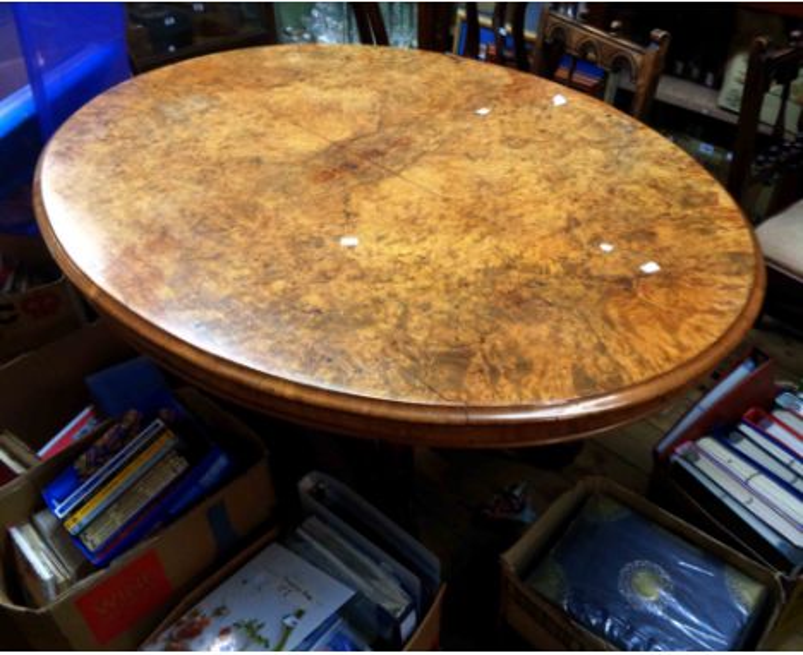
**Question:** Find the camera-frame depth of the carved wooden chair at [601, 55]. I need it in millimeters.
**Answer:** Approximately 2954 mm.

